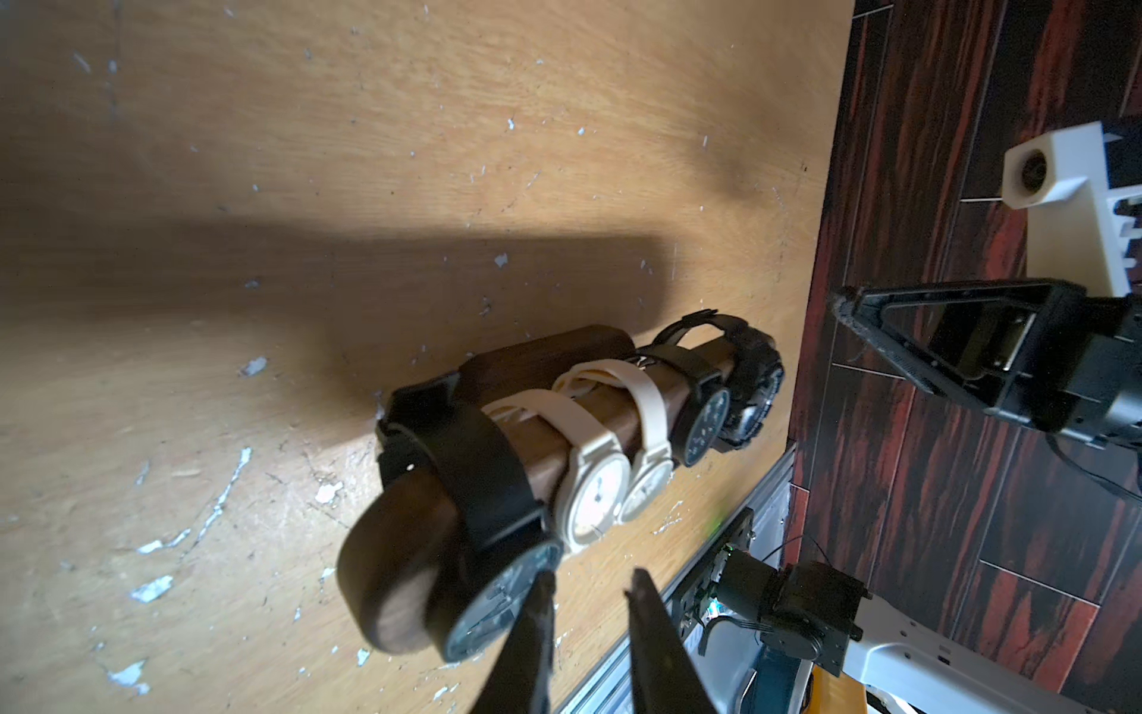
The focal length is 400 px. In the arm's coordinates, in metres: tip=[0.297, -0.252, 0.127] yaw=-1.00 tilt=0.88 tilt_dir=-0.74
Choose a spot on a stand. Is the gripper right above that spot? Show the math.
Stand: pixel (396, 588)
Spot straight below the gripper: (536, 553)
Error right in the picture ≈ -0.030 m
Error up in the picture ≈ 0.003 m
Picture right, in the arm's axes = (cos(yaw), sin(yaw)) = (cos(-1.00), sin(-1.00)) = (0.540, -0.841)
Picture up, in the arm's axes = (-sin(yaw), cos(yaw)) = (0.841, 0.540)
Move = error right × picture right + error up × picture up = -0.030 × (0.540, -0.841) + 0.003 × (0.841, 0.540) = (-0.014, 0.027) m
Goal = tip + move = (0.297, -0.252) + (-0.014, 0.027) = (0.283, -0.225) m
Distance to move = √((-0.014)² + 0.027²) = 0.030 m
Lined up (within 0.02 m)? 0.030 ≥ 0.02, so no
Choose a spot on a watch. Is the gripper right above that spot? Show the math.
Watch: pixel (493, 475)
Spot straight below the gripper: (536, 553)
Error right in the picture ≈ -0.003 m
Error up in the picture ≈ 0.019 m
Picture right, in the arm's axes = (cos(yaw), sin(yaw)) = (cos(-1.00), sin(-1.00)) = (0.540, -0.841)
Picture up, in the arm's axes = (-sin(yaw), cos(yaw)) = (0.841, 0.540)
Move = error right × picture right + error up × picture up = -0.003 × (0.540, -0.841) + 0.019 × (0.841, 0.540) = (0.014, 0.013) m
Goal = tip + move = (0.297, -0.252) + (0.014, 0.013) = (0.311, -0.239) m
Distance to move = √(0.014² + 0.013²) = 0.019 m
Lined up (within 0.02 m)? 0.019 < 0.02, so yes
